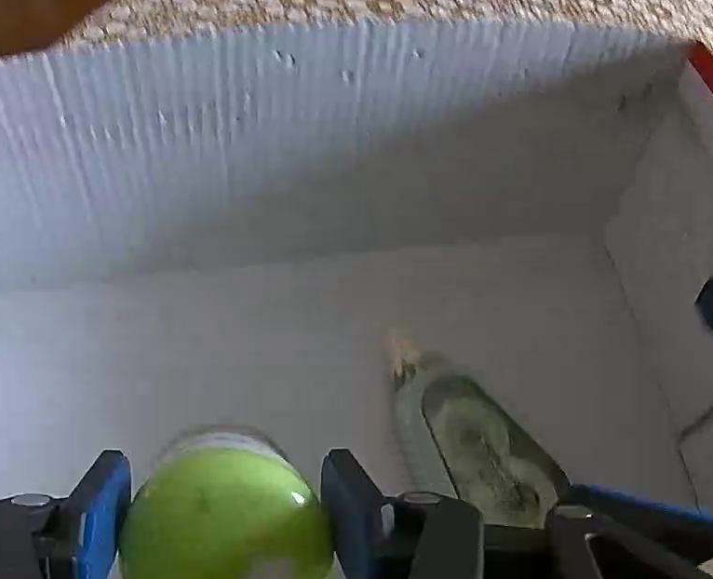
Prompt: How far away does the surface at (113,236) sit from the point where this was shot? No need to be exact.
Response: 0.24 metres

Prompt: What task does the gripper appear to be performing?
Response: Picking up or placing an object

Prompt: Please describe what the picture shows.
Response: A gripper with black and blue fingers is positioned around a round green object inside a pale cardboard box, with a greenish, pointed item lying nearby and a woven surface visible beyond the box.

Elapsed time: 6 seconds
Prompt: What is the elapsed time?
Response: The elapsed time is 6 seconds.

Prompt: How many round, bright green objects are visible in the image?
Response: One

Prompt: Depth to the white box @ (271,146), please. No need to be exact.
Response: 0.22 metres

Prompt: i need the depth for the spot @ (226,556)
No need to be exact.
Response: 0.12 metres

